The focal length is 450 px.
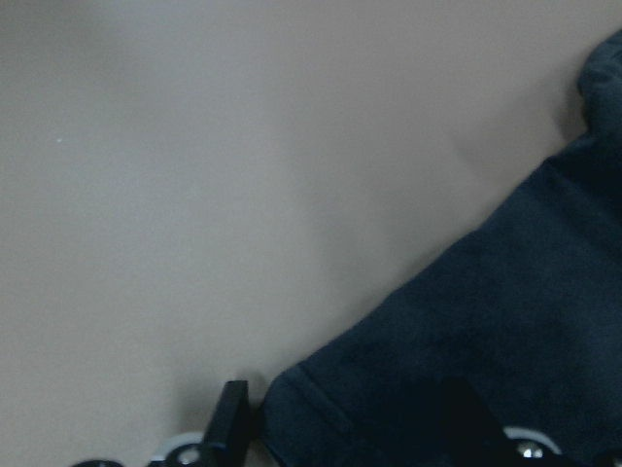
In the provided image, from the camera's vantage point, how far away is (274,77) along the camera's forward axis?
0.203 m

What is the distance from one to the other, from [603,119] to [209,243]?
17.1cm

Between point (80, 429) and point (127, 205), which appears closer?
point (80, 429)

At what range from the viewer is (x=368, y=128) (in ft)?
0.631

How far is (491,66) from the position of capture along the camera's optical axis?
0.685 ft

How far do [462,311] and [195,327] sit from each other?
9.9 cm

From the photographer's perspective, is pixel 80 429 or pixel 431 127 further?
pixel 431 127

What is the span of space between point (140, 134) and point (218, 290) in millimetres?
78

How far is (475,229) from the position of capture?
175 mm

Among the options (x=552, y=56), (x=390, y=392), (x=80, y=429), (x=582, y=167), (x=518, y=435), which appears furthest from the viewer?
(x=552, y=56)

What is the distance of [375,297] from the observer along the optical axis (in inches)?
6.23

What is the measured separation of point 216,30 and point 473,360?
184mm

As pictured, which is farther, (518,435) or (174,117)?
(174,117)

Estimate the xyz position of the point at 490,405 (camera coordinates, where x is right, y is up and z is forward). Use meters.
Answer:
(0.065, -0.062, 0.165)

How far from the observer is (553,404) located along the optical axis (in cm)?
16.5

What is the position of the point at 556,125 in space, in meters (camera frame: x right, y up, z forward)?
(0.106, 0.048, 0.195)

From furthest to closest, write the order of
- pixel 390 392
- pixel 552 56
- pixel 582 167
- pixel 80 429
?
pixel 552 56
pixel 582 167
pixel 390 392
pixel 80 429

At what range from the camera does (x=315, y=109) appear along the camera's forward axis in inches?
7.73

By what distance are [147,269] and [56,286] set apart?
32 mm

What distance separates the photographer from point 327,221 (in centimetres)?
17.2

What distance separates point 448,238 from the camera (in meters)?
0.170

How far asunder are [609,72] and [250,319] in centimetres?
19.2

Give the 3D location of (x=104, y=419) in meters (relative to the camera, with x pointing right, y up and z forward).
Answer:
(-0.064, -0.057, 0.140)
